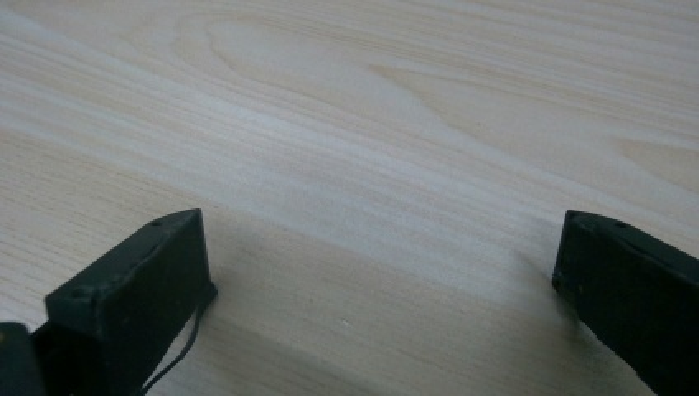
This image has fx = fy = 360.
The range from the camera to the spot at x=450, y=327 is 9.2 cm.
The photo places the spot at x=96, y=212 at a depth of 10.7 cm.
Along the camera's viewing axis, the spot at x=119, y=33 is 14.3 cm out.
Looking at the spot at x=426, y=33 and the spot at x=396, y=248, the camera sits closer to the spot at x=396, y=248.
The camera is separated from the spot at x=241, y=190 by 11.0 cm.
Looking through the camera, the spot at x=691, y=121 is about 12.2 cm away.
